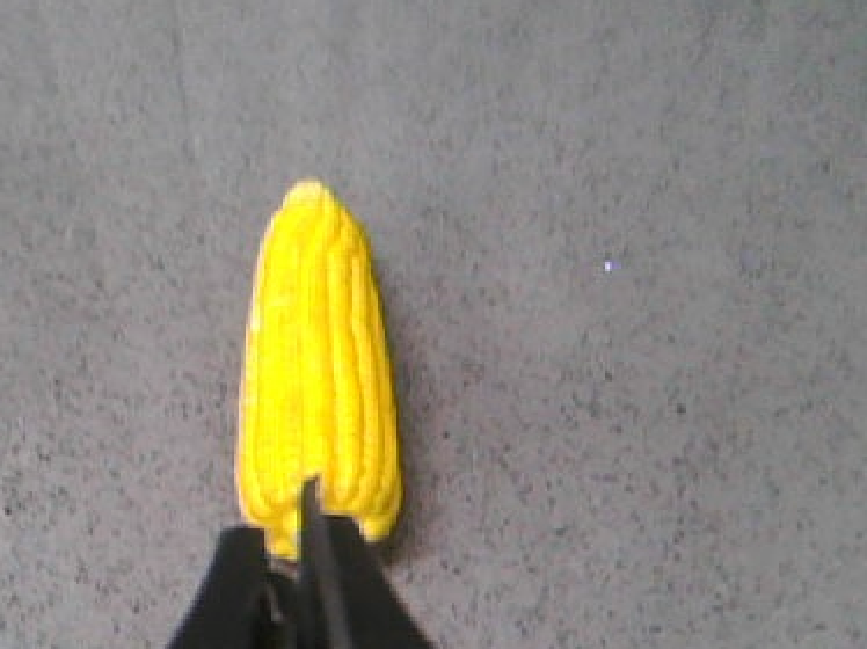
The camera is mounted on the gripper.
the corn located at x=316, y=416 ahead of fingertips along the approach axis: 218 mm.
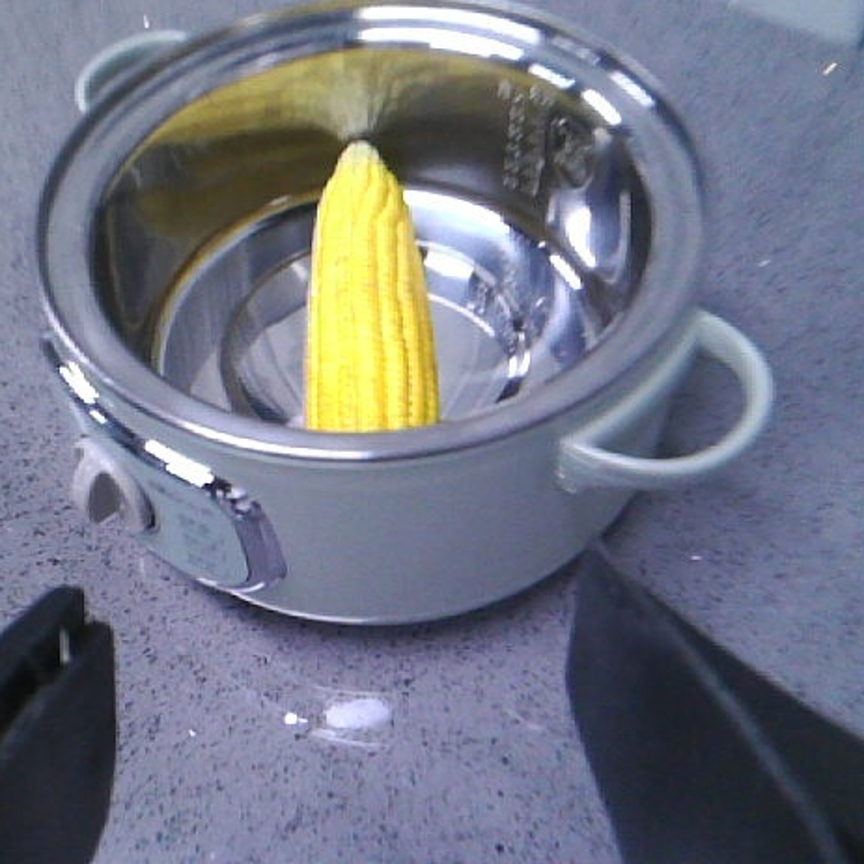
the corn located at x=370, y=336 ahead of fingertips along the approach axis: 230 mm.
